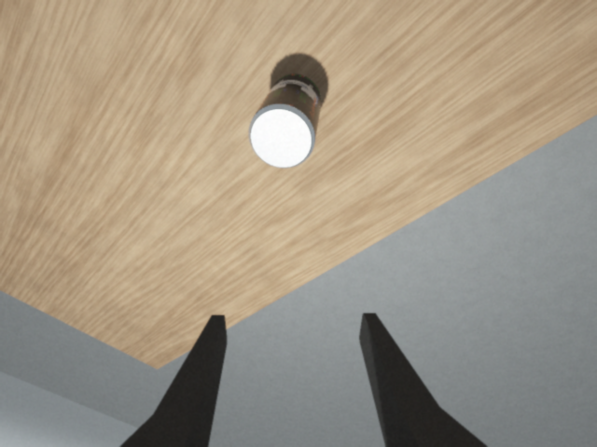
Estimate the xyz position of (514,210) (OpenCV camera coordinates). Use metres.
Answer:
(1.016, -0.059, 1.504)

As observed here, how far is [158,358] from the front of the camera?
863mm

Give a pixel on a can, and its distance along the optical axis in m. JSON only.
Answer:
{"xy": [286, 122], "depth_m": 0.299}

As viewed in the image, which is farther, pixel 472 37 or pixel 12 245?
pixel 12 245

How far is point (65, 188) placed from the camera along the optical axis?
0.54 metres

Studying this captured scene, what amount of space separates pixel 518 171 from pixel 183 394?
1.66 m

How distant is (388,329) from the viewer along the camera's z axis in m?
2.17

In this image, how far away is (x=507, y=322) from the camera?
1.99 meters

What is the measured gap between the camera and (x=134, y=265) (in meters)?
0.64

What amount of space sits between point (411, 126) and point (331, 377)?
2.65 metres

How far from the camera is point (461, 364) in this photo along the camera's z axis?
2.33 m

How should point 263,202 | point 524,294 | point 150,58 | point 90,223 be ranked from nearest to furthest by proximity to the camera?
point 150,58
point 263,202
point 90,223
point 524,294

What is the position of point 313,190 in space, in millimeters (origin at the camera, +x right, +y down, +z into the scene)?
(23, -50, 484)

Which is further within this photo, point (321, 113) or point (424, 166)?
point (424, 166)

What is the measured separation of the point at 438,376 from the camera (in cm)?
246.0

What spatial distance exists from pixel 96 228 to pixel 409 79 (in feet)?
1.88

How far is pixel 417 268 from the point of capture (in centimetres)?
179.7

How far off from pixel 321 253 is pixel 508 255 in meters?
1.53
